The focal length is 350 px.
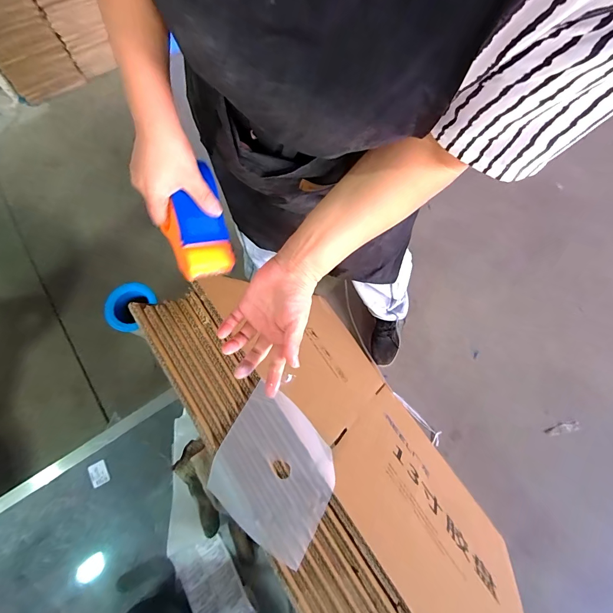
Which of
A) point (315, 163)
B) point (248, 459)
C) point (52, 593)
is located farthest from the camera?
point (52, 593)

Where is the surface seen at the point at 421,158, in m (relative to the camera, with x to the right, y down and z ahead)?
(0.114, -0.146, 0.346)

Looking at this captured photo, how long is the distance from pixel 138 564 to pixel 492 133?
0.78 metres

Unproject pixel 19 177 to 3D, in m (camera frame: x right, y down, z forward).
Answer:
(-1.023, -0.460, 1.245)

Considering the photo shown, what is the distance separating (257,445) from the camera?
483 millimetres

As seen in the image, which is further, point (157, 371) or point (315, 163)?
point (157, 371)

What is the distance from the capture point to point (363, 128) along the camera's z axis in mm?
263

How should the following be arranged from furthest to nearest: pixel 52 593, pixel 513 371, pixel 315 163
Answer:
1. pixel 513 371
2. pixel 52 593
3. pixel 315 163

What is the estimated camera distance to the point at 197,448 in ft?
2.05

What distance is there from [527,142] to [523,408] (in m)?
1.10

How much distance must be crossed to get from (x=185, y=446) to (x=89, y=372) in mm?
645

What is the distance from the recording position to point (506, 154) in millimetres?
290

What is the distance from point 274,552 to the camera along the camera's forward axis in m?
0.44

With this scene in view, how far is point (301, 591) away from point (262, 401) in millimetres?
234

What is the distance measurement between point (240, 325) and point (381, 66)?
12.70 inches

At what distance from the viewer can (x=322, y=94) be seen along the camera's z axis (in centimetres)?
24.8

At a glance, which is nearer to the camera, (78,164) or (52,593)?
(52,593)

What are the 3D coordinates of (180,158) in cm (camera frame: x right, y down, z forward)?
(-14.1, -16.6, 39.1)

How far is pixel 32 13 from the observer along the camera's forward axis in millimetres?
1170

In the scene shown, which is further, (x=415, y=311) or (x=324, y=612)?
(x=415, y=311)

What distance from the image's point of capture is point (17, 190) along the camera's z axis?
123.0cm

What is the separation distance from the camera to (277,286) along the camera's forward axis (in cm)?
40.5

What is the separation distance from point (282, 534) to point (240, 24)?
524mm
